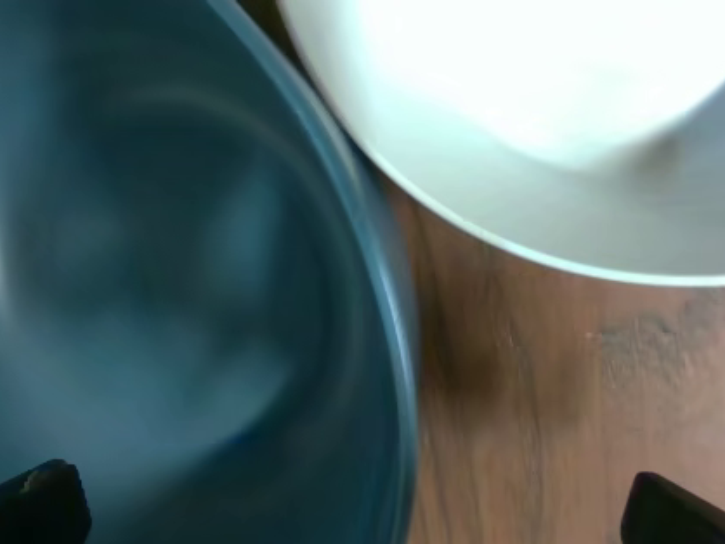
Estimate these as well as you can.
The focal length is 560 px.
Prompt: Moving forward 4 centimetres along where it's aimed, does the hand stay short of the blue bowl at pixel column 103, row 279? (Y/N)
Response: Y.

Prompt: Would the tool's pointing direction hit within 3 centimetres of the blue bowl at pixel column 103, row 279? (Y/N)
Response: N.

